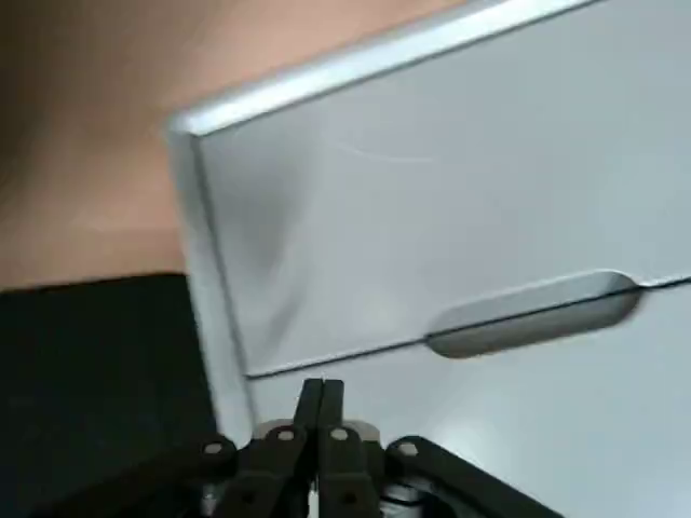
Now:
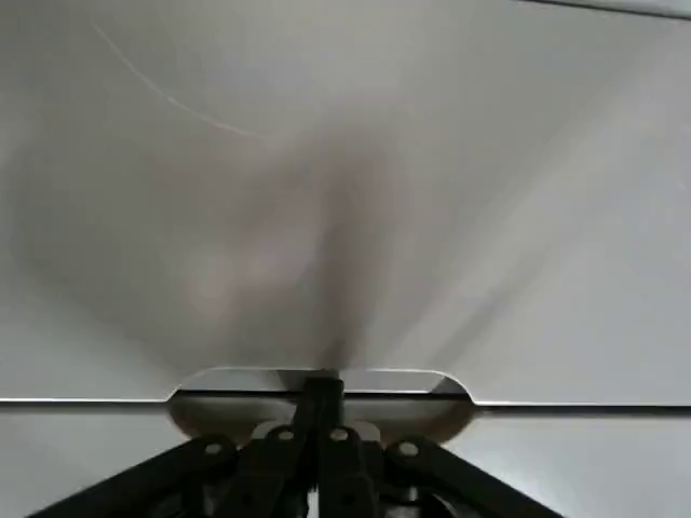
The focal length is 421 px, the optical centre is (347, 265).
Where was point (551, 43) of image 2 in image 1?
[599, 27]
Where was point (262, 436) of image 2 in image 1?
on the gripper
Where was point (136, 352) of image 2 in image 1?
[389, 311]
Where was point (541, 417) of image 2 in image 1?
out of view
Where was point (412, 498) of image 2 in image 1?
on the gripper
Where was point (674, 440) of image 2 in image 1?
out of view
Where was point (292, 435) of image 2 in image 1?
on the gripper
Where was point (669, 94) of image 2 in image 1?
out of view
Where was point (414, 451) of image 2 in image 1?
on the gripper
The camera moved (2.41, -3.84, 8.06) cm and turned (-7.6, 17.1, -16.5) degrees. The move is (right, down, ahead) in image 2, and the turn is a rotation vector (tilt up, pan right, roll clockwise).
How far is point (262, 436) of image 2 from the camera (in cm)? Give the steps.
Same point in image 1: it moves with the camera, so can't triangulate
Estimated depth ≈ 10.9 cm
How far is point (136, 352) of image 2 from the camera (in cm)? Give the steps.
Same point in image 1: (389, 311)
Lens distortion: small
Without the rotation = (389, 311) rotated by (7.6, -17.1, 16.5) degrees = (257, 248)
Shift in x = 257 − 136 = 121 px
Pixels from centre = 257 − 347 = -90 px
Depth = (focal length × move right − pixels from centre × move ahead) ÷ shift = (421 × 2.41 − (-90) × 8.06) ÷ 121 = (1014.61 − (-725.4)) ÷ 121 = 1740.01 ÷ 121 = 14.4 cm
